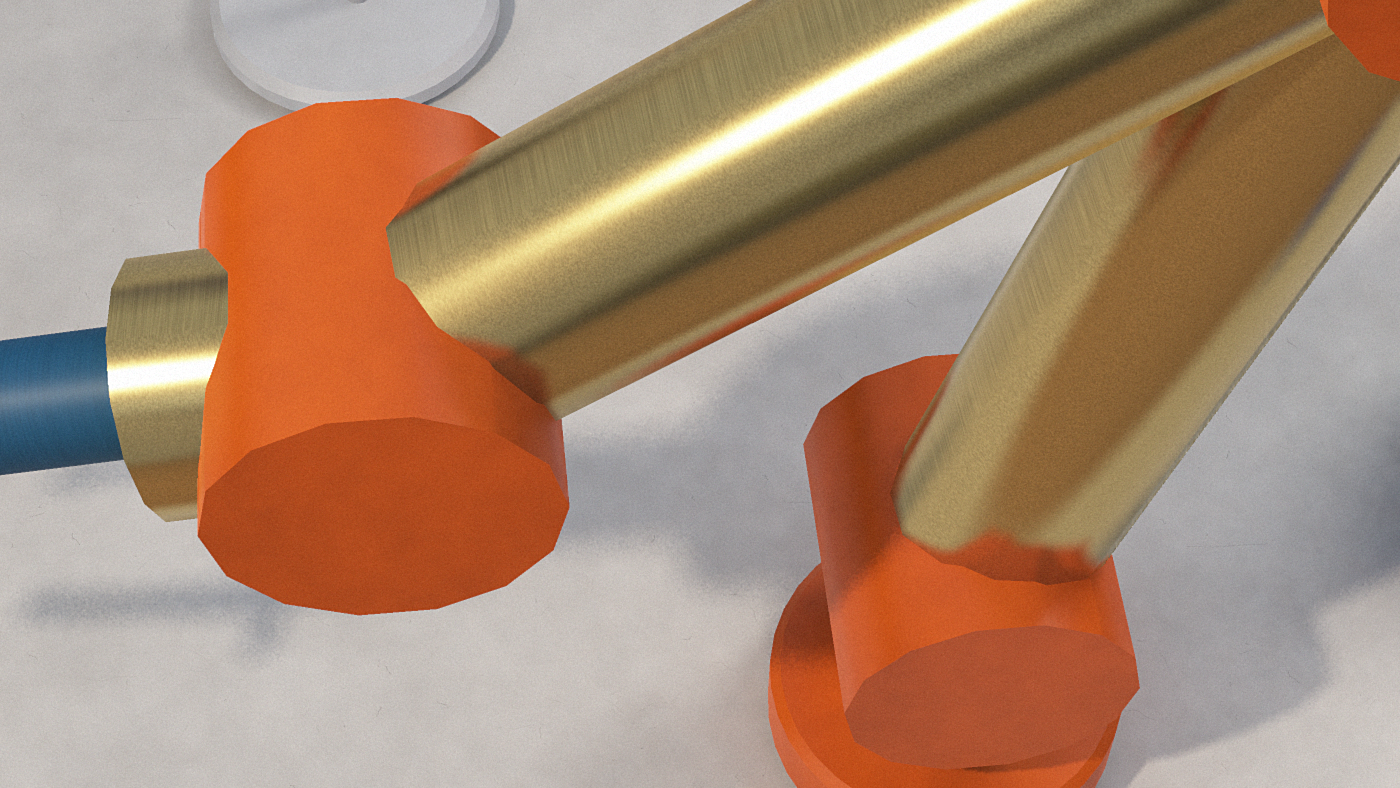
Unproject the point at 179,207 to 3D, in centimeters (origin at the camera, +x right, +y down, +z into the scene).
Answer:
(-24.0, -8.6, 121.3)

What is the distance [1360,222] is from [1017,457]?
41.8cm

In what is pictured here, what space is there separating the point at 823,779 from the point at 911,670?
115 mm

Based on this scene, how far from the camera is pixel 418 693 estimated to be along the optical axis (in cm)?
107.1

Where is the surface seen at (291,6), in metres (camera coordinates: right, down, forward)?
(-0.196, -0.186, 1.261)

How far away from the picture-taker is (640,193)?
0.72m

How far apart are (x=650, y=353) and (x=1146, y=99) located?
0.16 metres

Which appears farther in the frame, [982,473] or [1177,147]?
[982,473]

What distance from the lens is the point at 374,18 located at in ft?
4.12

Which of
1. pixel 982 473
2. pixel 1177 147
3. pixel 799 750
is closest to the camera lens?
pixel 1177 147

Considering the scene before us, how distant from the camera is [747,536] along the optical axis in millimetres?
1115

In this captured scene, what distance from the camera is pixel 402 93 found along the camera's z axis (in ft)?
4.05

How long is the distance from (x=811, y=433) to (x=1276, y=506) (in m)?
0.25

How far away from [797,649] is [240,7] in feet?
1.45

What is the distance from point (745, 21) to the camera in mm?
721

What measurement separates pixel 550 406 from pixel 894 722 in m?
0.25

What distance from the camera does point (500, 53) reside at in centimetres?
126.9

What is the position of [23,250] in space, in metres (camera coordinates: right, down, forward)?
(-0.308, -0.065, 1.198)

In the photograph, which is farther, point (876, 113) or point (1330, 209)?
point (1330, 209)

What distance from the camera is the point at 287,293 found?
2.454 feet

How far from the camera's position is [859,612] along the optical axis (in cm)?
93.1

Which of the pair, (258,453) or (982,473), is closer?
(258,453)

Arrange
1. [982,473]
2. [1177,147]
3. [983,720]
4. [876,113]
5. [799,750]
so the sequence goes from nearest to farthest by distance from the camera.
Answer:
[876,113]
[1177,147]
[982,473]
[983,720]
[799,750]
